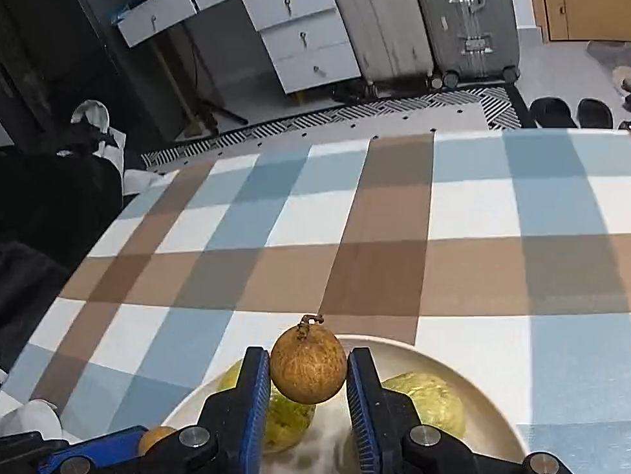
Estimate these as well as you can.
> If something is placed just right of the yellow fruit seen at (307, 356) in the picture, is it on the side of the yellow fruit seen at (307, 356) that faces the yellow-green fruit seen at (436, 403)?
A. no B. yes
B
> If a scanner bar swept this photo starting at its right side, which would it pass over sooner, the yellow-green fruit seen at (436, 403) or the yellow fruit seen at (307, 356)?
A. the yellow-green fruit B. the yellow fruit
A
